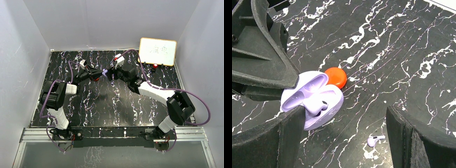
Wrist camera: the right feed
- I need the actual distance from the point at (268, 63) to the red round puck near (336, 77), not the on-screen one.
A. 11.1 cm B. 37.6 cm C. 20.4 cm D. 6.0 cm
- C
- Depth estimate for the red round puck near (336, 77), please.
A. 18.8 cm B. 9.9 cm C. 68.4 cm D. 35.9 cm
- D
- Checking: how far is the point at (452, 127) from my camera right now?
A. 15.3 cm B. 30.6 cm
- B
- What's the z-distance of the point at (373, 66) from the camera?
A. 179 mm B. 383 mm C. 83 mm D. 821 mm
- B
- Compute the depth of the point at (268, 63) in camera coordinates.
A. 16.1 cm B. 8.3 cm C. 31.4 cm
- A
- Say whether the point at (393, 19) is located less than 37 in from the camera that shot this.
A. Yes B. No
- A
